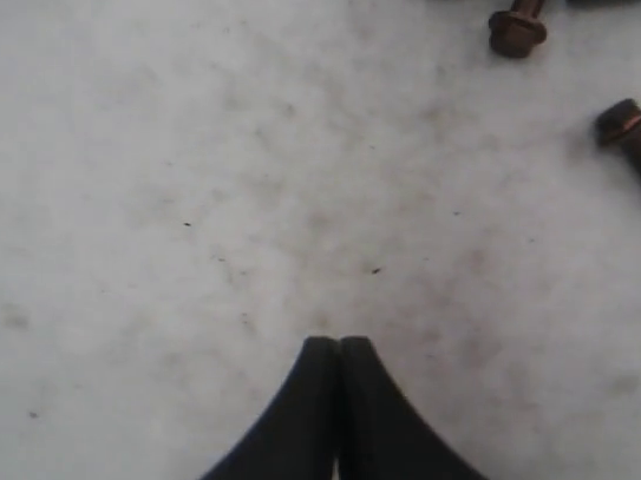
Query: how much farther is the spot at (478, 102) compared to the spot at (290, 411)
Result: The spot at (478, 102) is more remote from the camera than the spot at (290, 411) by 12.1cm.
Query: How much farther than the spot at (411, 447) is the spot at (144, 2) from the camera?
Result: The spot at (144, 2) is more remote from the camera than the spot at (411, 447) by 13.6cm.
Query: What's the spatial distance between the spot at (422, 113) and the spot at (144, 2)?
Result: Between the spot at (422, 113) and the spot at (144, 2), the distance is 11.0cm.
